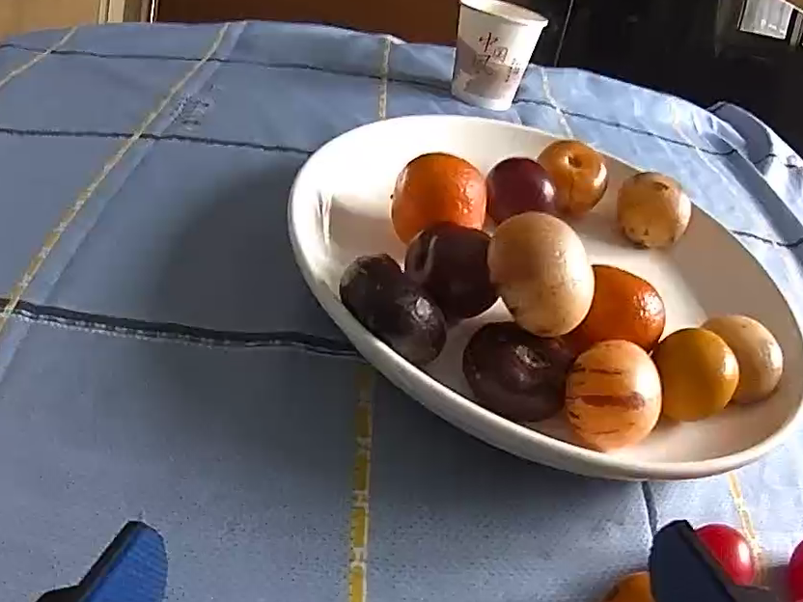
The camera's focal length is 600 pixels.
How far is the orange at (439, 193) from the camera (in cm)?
26.5
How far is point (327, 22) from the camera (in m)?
1.092
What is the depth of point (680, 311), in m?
0.292
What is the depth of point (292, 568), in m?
0.168
